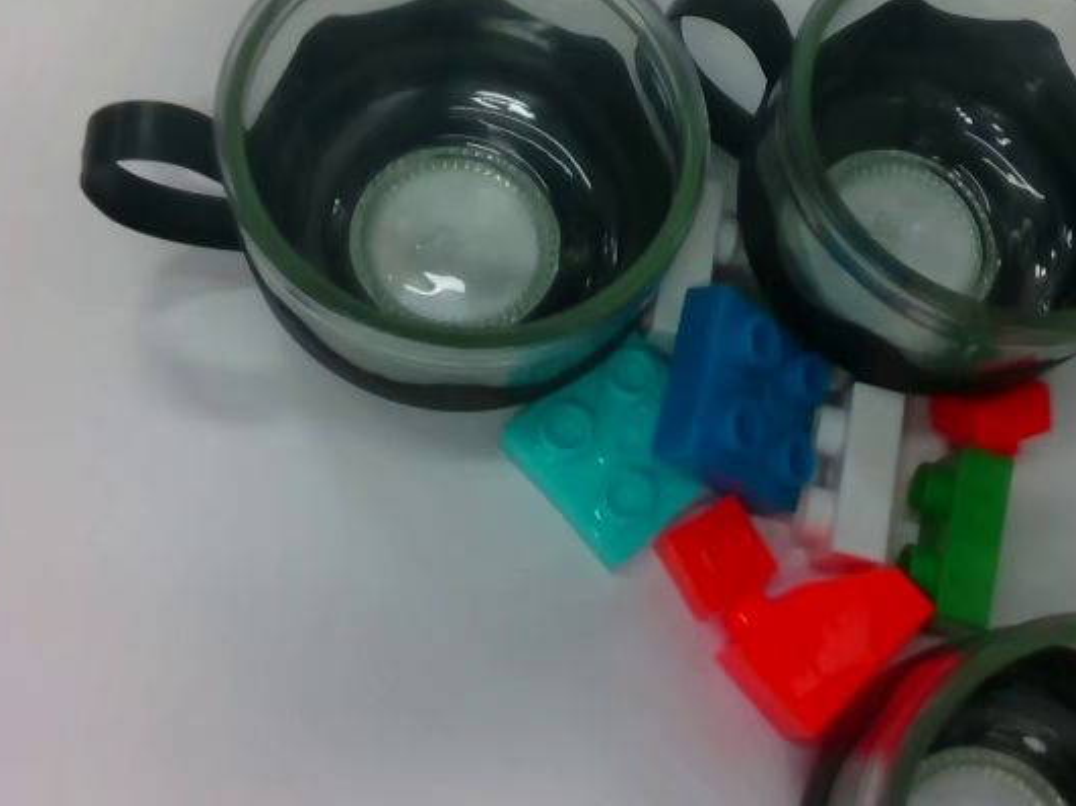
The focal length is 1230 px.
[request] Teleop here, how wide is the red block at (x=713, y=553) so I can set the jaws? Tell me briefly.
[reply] The width of the red block at (x=713, y=553) is 0.6 inches.
